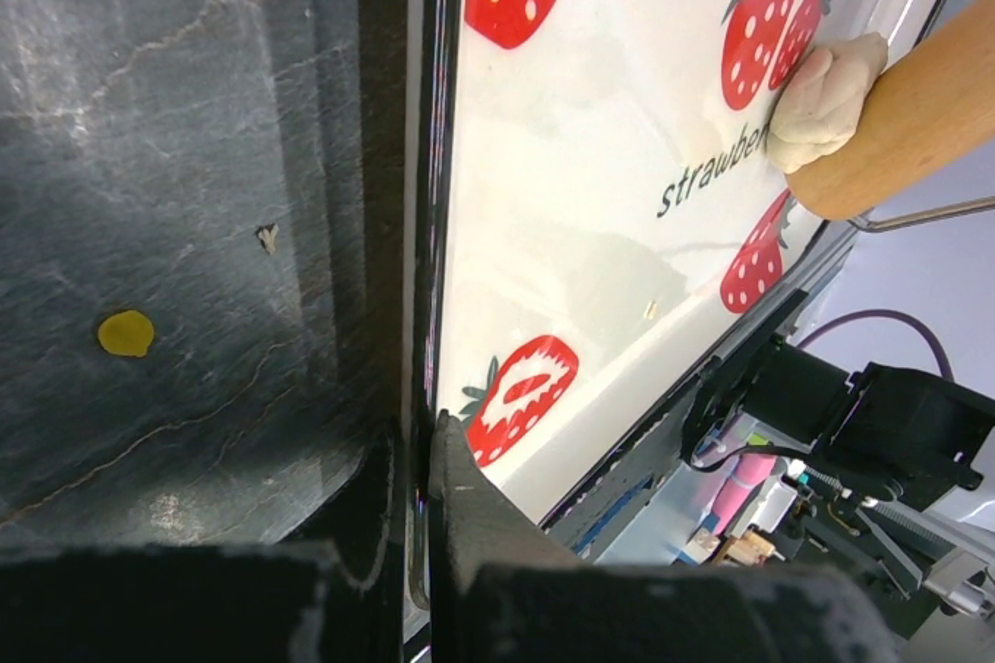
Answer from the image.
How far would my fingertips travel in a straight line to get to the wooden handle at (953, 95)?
The fingertips are 0.212m from the wooden handle at (953, 95).
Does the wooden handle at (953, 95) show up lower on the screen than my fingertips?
No.
